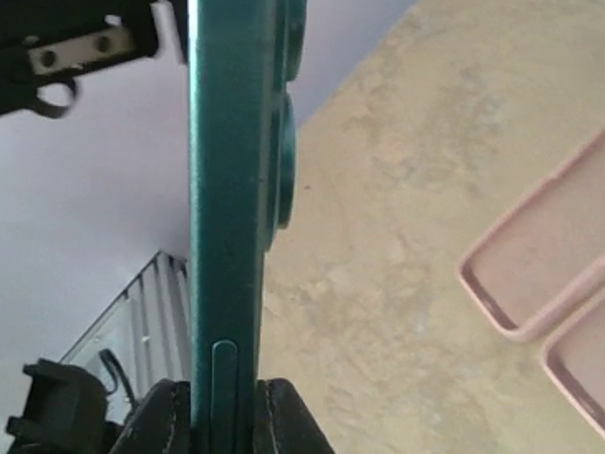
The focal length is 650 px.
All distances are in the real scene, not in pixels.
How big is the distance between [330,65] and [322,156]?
0.139 metres

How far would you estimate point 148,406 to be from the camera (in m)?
0.081

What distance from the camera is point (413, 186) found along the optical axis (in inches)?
20.64

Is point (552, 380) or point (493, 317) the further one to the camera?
point (493, 317)

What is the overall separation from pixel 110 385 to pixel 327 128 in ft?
1.206

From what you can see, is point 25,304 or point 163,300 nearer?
point 163,300

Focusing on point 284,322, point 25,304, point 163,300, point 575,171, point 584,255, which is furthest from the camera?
point 25,304

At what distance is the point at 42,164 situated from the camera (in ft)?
2.306

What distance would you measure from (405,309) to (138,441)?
1.320 feet

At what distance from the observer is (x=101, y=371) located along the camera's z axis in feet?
2.446

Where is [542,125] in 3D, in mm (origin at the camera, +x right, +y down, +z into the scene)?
(162, -70, 461)

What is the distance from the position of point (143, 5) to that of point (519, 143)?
0.322 metres

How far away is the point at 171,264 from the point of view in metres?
0.772

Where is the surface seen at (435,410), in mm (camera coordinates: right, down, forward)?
(77, 108, 402)

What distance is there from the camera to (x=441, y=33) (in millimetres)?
607

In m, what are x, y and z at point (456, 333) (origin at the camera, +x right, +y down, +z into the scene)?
(0.094, 0.066, 0.420)

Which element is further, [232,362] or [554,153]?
[554,153]

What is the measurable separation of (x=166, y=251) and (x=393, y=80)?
35.3 centimetres

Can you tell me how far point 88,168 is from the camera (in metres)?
0.720

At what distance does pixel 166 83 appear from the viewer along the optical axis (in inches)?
27.27

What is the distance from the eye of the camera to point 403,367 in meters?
0.437

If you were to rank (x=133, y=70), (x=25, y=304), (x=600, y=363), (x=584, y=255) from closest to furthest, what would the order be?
(x=600, y=363), (x=584, y=255), (x=133, y=70), (x=25, y=304)

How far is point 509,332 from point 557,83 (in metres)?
0.191
